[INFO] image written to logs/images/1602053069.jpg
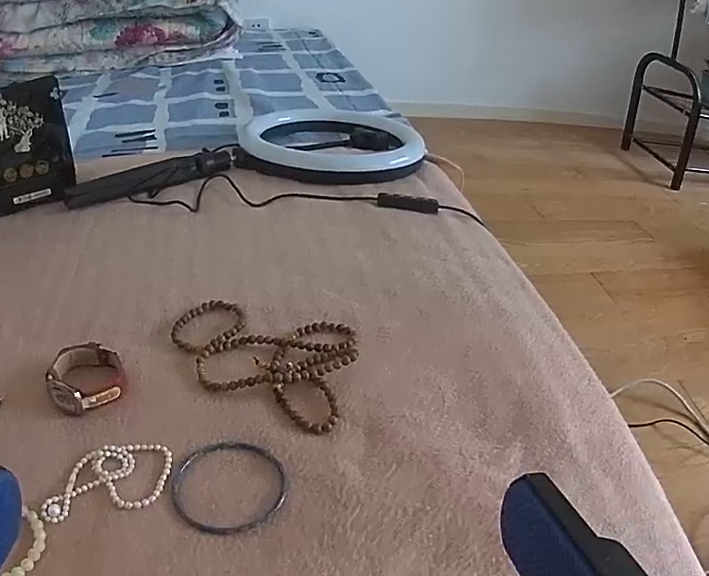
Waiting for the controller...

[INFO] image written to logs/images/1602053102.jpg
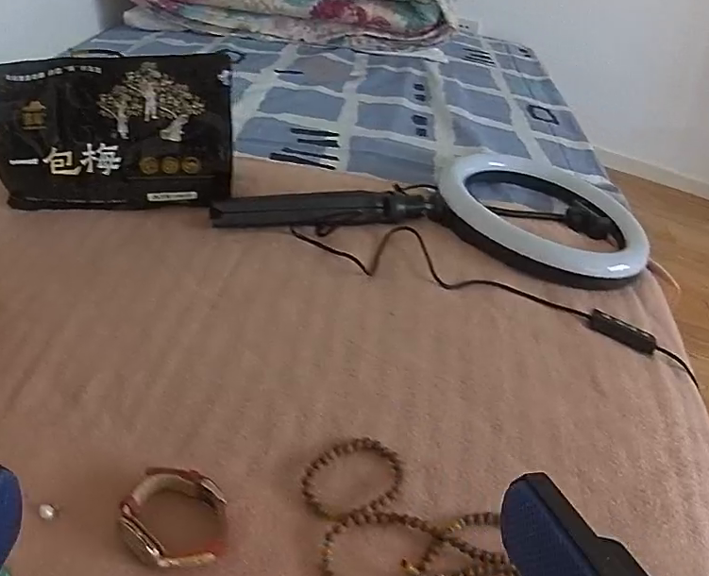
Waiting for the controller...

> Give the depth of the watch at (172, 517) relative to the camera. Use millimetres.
295 millimetres
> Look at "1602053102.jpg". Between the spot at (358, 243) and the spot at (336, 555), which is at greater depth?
The spot at (358, 243)
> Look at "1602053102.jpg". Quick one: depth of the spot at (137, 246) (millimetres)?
489 millimetres
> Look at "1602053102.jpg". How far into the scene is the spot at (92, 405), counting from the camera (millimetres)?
346 millimetres
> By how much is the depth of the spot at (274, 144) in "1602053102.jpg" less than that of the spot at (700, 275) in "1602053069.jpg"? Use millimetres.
535 millimetres
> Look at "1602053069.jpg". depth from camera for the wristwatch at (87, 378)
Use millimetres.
397 millimetres
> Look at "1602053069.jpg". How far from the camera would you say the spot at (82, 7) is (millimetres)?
1103 millimetres
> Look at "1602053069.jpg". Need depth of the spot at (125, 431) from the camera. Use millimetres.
362 millimetres
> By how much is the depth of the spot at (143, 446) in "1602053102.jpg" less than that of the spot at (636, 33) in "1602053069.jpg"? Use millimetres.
1569 millimetres
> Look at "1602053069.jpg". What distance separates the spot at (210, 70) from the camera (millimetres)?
1190 millimetres
